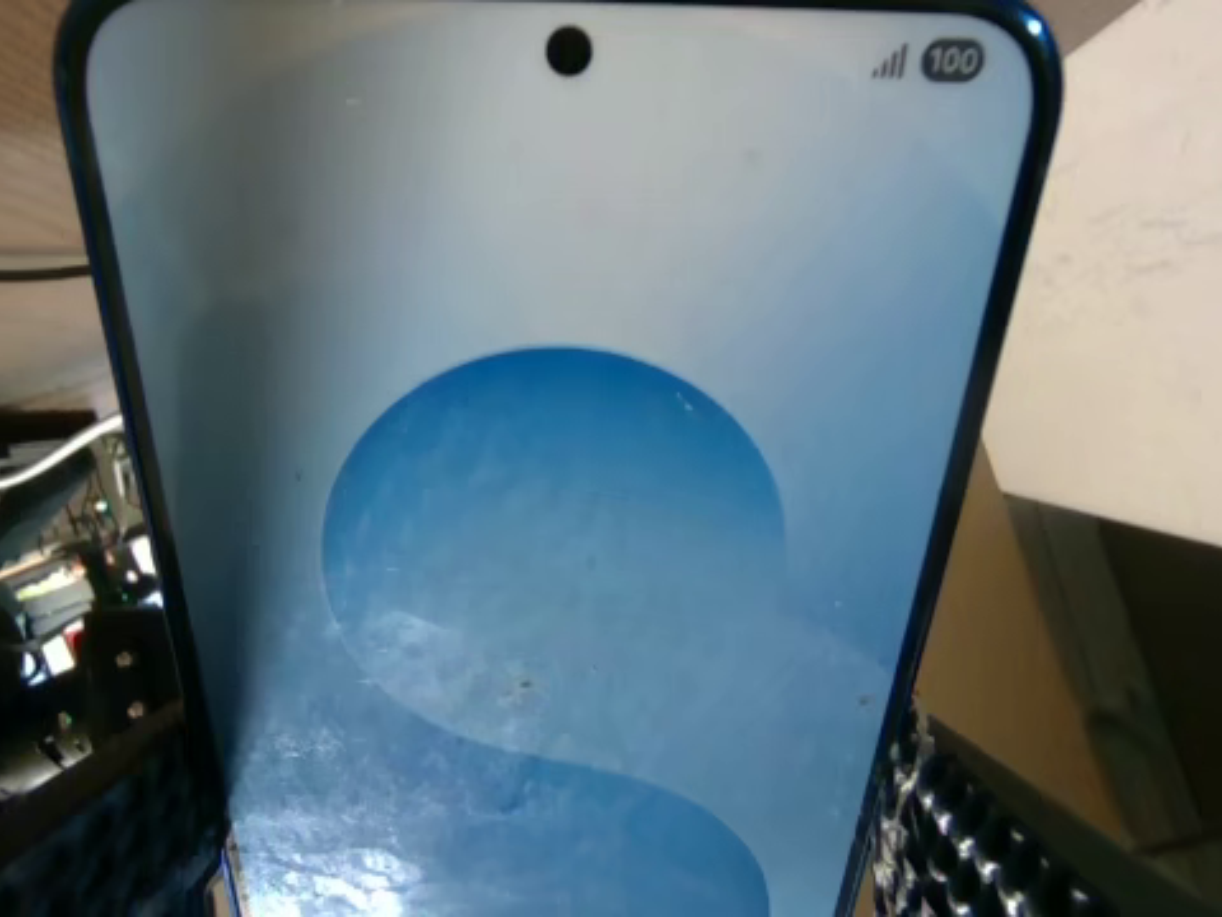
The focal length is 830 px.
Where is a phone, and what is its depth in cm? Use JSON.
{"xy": [558, 263], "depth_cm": 6.9}
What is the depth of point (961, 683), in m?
0.900
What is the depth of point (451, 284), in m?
0.070
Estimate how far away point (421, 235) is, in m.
0.069
